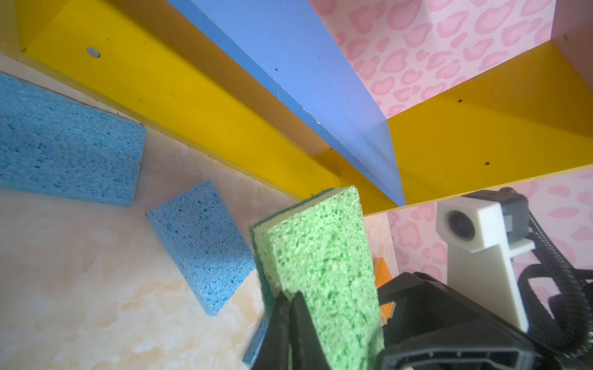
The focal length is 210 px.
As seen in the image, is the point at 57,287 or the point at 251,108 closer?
the point at 57,287

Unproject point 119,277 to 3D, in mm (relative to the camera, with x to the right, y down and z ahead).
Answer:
(-145, 75, 177)

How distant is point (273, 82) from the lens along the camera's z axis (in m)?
0.176

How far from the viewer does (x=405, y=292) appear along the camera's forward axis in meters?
0.174

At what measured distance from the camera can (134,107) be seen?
0.212 meters

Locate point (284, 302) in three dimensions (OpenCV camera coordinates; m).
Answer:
(-0.002, 0.044, 0.083)

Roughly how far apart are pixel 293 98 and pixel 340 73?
0.558 feet

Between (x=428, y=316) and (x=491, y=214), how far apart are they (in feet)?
0.323

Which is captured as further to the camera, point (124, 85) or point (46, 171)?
point (124, 85)

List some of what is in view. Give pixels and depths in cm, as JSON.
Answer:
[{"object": "green sponge", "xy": [320, 272], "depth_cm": 10.1}]

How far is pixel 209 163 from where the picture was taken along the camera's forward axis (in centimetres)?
27.1

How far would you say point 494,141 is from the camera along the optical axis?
329mm

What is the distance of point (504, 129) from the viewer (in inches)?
12.80

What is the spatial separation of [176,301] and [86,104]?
0.638 ft

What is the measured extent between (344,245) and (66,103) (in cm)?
24.1

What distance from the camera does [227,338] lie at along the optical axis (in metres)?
0.230

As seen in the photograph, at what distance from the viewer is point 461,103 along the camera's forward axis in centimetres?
37.7

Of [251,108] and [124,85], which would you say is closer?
[124,85]
